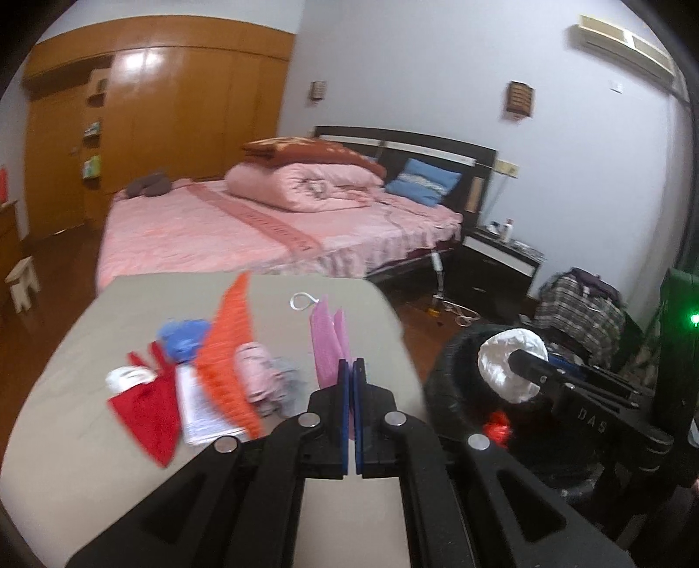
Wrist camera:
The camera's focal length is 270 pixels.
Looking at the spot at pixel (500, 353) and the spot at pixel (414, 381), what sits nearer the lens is the spot at pixel (500, 353).
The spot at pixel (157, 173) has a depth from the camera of 133.6 centimeters.
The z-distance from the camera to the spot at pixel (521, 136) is 127.3 centimeters.
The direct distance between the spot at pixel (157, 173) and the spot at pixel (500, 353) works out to 204.5 centimeters.
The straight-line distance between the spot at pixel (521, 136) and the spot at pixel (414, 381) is 185.3 centimeters.
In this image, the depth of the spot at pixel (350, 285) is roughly 51.9 centimeters.
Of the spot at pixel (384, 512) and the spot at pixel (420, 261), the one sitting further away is the spot at pixel (420, 261).
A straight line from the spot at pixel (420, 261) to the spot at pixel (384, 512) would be 132.2 centimeters long.
